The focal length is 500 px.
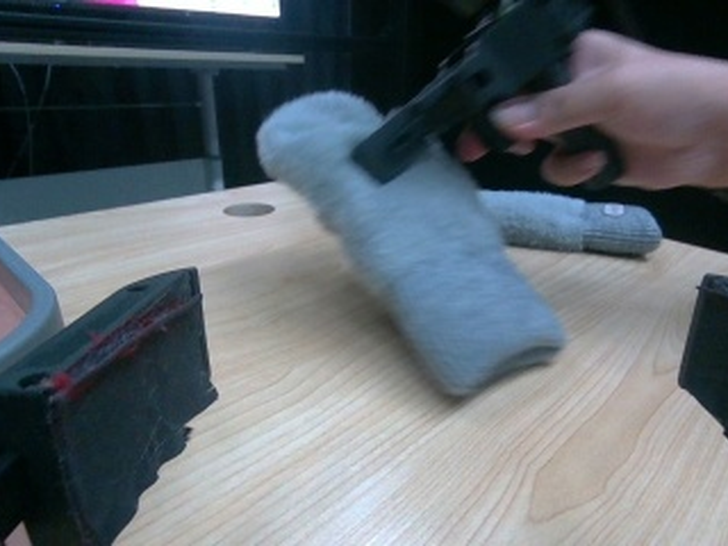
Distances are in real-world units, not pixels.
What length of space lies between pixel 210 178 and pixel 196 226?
1188mm

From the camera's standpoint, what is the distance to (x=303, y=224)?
1.533ft

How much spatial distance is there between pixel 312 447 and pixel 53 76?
1714 mm

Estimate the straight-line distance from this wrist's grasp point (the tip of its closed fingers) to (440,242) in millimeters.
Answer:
135

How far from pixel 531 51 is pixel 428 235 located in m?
0.10

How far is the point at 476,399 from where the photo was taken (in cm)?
22.9

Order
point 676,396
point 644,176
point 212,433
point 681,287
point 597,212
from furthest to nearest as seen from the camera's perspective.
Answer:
point 597,212
point 681,287
point 644,176
point 676,396
point 212,433

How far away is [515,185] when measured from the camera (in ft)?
2.46

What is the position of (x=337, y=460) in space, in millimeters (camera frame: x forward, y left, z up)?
(194, 10, -73)

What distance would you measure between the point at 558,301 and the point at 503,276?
10.2 centimetres

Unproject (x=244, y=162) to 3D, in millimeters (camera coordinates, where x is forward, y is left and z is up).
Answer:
(1837, 432, 403)

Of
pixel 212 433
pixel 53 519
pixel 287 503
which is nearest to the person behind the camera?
pixel 53 519

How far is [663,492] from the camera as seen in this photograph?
0.580 feet

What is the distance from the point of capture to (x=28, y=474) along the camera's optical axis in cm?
5.8

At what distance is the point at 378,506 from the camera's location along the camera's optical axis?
174mm

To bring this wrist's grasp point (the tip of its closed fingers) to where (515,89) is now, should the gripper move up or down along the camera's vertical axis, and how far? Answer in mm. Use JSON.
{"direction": "up", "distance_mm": 93}

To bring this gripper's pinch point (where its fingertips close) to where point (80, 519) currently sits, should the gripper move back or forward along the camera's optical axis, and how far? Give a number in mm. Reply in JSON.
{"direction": "back", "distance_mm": 53}

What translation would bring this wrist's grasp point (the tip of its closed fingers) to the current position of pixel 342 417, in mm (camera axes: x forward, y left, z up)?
(105, 27, -56)

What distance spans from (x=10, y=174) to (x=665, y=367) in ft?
5.96

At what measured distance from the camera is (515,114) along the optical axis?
236mm

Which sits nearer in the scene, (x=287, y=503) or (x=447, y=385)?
(x=287, y=503)

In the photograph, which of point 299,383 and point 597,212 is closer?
point 299,383

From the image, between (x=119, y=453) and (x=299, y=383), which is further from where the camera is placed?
(x=299, y=383)

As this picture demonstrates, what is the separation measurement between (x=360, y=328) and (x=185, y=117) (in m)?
1.65

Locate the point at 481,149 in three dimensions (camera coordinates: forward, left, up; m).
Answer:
(0.275, -0.066, 0.070)

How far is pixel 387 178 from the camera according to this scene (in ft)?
0.83

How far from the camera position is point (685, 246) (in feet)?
1.42
